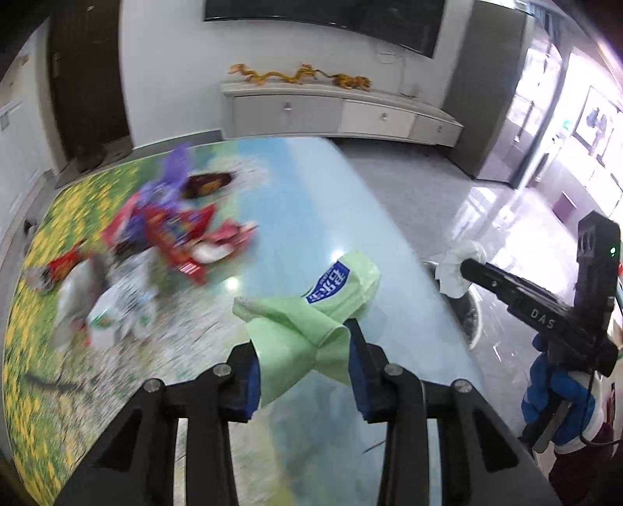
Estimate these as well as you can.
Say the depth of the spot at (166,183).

202 millimeters

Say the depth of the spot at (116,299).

134 millimeters

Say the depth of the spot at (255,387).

76 millimeters

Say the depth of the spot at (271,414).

150 millimeters

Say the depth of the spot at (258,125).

1082 millimeters

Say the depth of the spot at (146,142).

1127 millimeters

